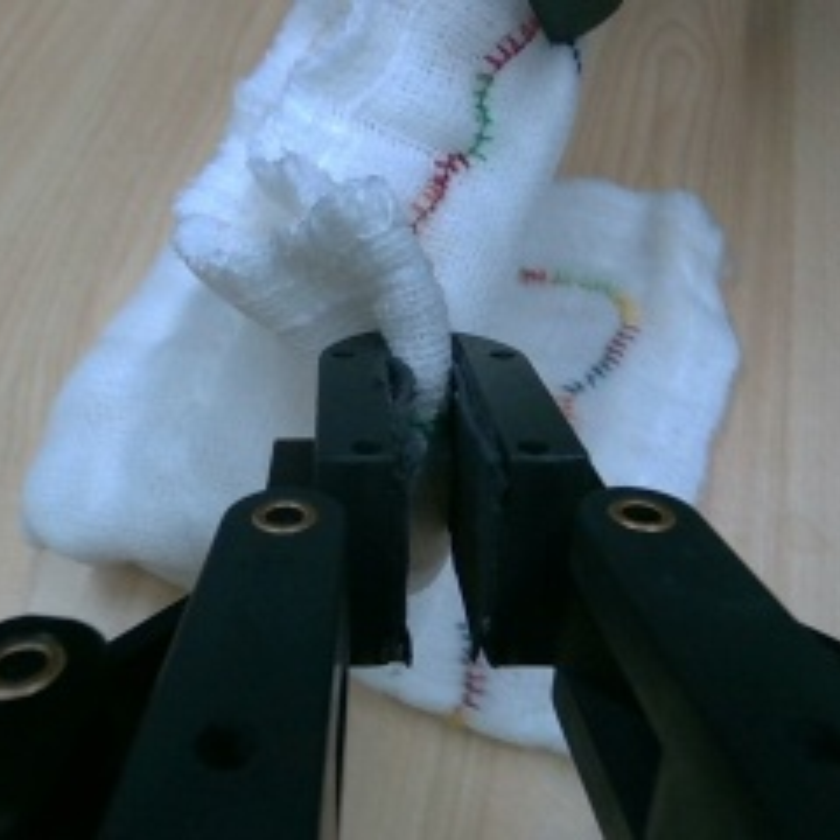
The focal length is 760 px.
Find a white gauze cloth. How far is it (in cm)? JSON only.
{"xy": [376, 215], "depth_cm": 9.9}
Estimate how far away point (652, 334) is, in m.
0.190
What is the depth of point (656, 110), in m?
0.230
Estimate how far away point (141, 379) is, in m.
0.166
